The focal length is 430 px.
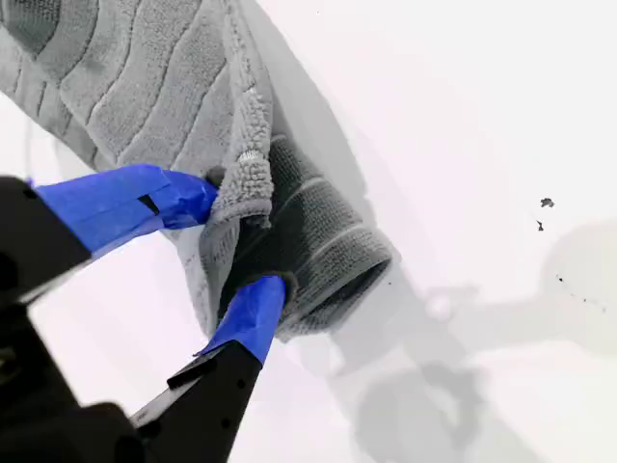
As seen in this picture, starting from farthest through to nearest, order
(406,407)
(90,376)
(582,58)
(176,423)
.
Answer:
(90,376) → (406,407) → (582,58) → (176,423)

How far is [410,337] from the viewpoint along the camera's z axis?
0.634ft

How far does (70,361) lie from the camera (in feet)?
0.962

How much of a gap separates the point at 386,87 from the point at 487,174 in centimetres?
5.2

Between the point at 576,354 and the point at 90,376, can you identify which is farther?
the point at 90,376

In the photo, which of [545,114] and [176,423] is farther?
[545,114]

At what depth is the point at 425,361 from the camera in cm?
19.3

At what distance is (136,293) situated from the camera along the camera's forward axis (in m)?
0.255

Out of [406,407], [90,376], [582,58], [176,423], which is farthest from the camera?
[90,376]

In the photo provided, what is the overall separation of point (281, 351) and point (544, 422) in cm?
11.8

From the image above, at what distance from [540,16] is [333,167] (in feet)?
0.306

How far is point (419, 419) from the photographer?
7.76 inches

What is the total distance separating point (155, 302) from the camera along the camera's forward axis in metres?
0.249

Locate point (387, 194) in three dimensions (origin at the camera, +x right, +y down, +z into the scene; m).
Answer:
(0.032, -0.016, 0.185)

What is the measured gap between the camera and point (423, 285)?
187 millimetres

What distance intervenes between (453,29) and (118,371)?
0.265 m

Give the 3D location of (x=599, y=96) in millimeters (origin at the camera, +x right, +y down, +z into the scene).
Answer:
(96, -45, 146)

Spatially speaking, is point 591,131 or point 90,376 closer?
point 591,131

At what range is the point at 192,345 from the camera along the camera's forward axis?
0.244 meters

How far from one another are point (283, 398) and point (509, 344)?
11.3 centimetres

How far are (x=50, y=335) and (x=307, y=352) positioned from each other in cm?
19.5

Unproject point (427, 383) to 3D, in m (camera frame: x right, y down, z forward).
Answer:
(0.051, 0.067, 0.194)

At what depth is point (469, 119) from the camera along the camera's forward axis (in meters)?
0.166
